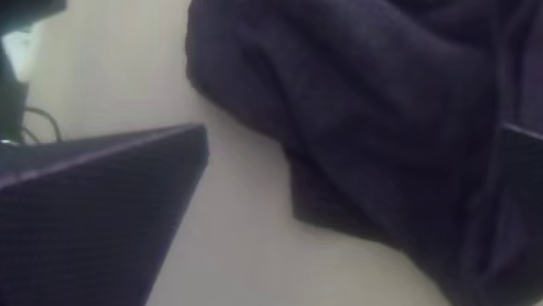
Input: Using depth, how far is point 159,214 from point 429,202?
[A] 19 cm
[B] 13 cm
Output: A
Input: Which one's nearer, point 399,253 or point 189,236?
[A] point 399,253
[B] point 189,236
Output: A
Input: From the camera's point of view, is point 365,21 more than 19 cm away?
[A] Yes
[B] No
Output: A
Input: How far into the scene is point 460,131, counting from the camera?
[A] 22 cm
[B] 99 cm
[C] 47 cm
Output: A
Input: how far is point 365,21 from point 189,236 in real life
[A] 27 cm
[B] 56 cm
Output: A
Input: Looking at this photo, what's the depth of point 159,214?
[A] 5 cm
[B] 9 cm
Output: B
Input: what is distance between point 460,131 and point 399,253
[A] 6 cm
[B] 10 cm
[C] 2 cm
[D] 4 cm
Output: B
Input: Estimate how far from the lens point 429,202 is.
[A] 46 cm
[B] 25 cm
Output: B
